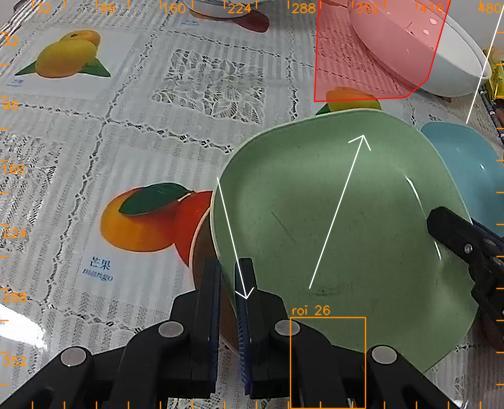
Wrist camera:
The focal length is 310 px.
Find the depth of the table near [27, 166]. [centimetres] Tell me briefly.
The table near [27, 166] sits about 16.2 centimeters away.
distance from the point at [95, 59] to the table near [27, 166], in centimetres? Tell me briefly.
Roughly 10.9 centimeters in a straight line.
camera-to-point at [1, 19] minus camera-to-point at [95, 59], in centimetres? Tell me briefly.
14.1 centimeters more distance.
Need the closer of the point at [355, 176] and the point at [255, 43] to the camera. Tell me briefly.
The point at [355, 176], it seems.
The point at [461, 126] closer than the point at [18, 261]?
No
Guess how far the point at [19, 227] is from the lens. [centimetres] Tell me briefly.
It's roughly 14.7 centimeters from the lens.
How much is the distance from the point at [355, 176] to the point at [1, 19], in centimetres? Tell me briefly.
About 62.0 centimeters apart.
